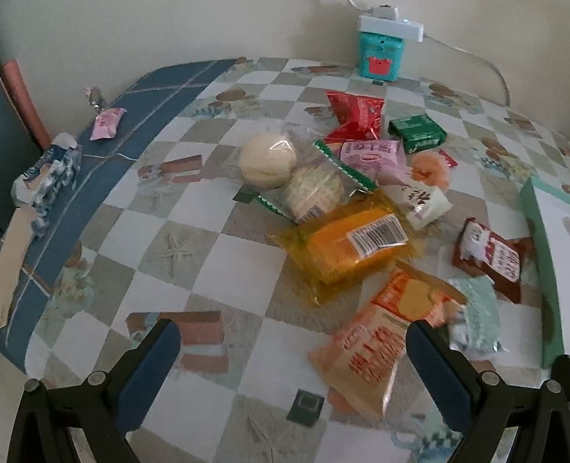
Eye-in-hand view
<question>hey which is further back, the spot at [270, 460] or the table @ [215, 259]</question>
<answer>table @ [215, 259]</answer>
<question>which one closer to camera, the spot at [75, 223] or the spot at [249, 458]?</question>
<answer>spot at [249, 458]</answer>
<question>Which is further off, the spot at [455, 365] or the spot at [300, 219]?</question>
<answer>spot at [300, 219]</answer>
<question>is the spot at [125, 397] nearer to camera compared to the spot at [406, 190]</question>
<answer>Yes</answer>
